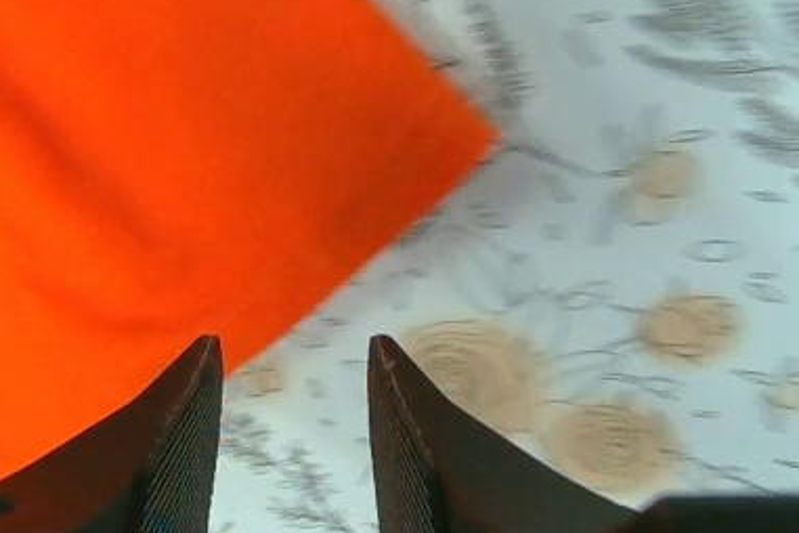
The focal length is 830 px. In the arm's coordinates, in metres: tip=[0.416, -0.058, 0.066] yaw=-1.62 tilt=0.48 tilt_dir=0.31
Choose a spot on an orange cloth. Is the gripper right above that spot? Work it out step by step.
Orange cloth: at (9, 110)
Going straight down, the gripper lands at: (335, 237)
Gap right in the image: about -0.079 m
Gap up in the image: about 0.027 m
Image right, in the arm's axes = (cos(yaw), sin(yaw)) = (cos(-1.62), sin(-1.62)) = (-0.049, -0.999)
Image up, in the arm's axes = (-sin(yaw), cos(yaw)) = (0.999, -0.049)
Move = gap right * image right + gap up * image up = -0.079 * (-0.049, -0.999) + 0.027 * (0.999, -0.049) = (0.031, 0.078) m
Target = tip + move = (0.416, -0.058) + (0.031, 0.078) = (0.447, 0.020) m
Distance to move = sqrt(0.031^2 + 0.078^2) = 0.084 m
Lined up (within 0.02 m)? 0.084 >= 0.02, so no
